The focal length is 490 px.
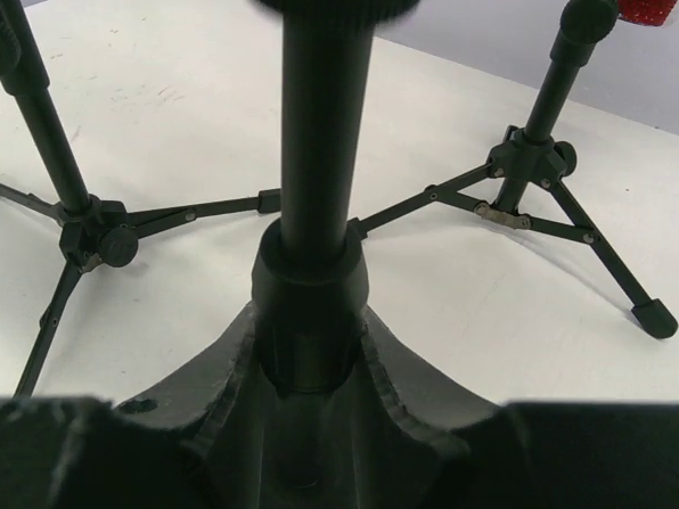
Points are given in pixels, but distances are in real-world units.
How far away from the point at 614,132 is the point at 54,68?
0.508 meters

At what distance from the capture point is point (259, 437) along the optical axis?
103 mm

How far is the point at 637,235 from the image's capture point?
342mm

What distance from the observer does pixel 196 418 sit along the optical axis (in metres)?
0.062

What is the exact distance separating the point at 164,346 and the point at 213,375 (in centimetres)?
18.3

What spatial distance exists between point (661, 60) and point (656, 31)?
0.99 inches

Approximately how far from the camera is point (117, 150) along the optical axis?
1.200ft

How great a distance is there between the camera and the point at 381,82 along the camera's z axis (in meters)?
0.463

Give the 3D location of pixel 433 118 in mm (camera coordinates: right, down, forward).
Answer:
(80, -116, 425)

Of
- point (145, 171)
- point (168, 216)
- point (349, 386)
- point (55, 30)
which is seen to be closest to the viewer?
point (349, 386)

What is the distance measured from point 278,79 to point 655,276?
341mm

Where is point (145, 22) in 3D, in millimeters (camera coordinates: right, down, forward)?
(-215, -256, 528)

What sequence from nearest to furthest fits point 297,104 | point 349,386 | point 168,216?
point 297,104 < point 349,386 < point 168,216

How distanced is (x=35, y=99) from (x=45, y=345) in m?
0.115

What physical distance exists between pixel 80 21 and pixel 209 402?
1.937ft

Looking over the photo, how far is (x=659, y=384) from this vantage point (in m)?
0.263

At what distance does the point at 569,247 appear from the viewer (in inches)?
12.90

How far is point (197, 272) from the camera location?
291mm

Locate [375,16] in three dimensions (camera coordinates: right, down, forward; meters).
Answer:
(0.004, -0.029, 0.060)

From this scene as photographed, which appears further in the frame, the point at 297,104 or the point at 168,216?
the point at 168,216

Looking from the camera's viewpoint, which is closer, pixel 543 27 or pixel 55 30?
pixel 543 27

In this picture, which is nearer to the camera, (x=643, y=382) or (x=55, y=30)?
(x=643, y=382)

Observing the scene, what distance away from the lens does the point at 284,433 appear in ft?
0.416
